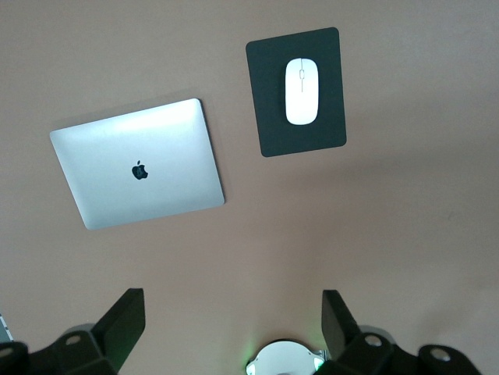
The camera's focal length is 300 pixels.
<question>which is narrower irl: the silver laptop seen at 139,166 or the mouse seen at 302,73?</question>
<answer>mouse</answer>
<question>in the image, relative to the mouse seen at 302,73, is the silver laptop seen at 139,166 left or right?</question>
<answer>left</answer>
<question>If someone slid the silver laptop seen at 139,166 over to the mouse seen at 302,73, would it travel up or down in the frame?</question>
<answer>up</answer>
